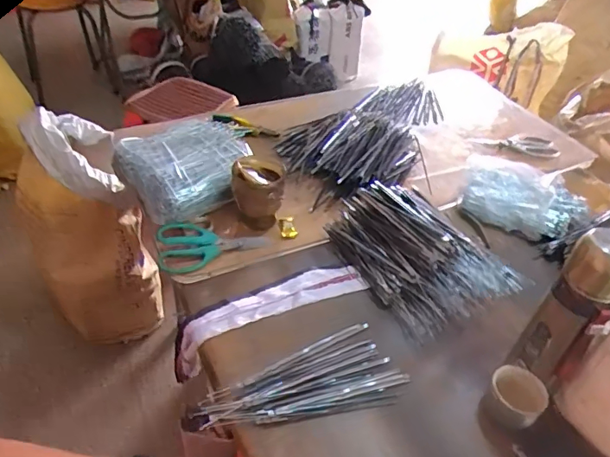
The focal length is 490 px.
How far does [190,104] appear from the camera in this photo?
132.7cm

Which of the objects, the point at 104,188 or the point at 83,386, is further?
the point at 83,386

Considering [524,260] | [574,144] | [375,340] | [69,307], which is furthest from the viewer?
[69,307]

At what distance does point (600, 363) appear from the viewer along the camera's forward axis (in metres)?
0.54

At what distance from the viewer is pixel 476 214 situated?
86.5cm

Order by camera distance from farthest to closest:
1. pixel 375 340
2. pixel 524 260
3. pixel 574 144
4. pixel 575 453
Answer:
pixel 574 144, pixel 524 260, pixel 375 340, pixel 575 453

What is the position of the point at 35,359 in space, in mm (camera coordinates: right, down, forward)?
(-728, 354, 1305)

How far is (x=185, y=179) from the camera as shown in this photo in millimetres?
783

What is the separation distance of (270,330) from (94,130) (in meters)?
0.83

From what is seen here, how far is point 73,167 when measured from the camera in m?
1.01

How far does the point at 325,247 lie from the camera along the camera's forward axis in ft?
2.58

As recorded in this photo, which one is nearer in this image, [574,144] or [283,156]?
[283,156]

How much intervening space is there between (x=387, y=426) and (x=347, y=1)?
2020 millimetres

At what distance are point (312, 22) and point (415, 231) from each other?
1562 millimetres

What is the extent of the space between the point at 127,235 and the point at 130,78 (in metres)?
1.23

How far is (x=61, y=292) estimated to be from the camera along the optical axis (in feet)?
4.03

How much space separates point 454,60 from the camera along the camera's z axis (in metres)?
1.58

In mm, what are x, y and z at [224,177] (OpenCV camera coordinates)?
(-134, -85, 801)

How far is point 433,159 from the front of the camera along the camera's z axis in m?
1.03

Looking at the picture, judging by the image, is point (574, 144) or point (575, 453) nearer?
point (575, 453)

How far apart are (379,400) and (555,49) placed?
1.36 metres

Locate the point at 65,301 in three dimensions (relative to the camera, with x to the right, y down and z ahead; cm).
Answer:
(-62.1, 18.9, 125.0)

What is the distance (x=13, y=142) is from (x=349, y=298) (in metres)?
1.46
